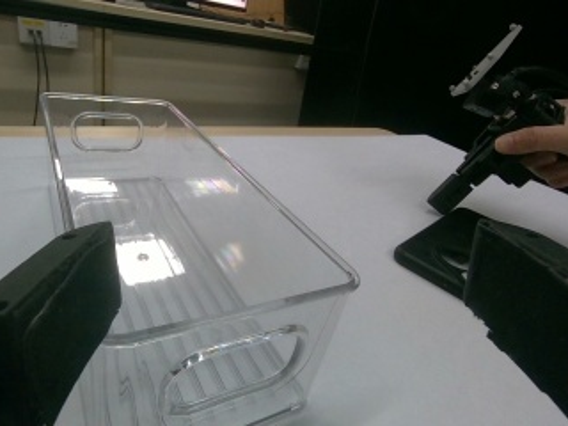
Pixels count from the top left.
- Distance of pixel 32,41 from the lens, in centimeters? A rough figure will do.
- 118 cm from the camera.
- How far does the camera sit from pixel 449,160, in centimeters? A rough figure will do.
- The depth is 62 cm.
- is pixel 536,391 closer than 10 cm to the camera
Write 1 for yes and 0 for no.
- 0
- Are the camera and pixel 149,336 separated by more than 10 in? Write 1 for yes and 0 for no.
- 0
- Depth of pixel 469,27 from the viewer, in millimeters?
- The camera is 1162 mm from pixel 469,27.
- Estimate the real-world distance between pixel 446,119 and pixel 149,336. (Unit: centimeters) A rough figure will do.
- Roughly 130 cm in a straight line.
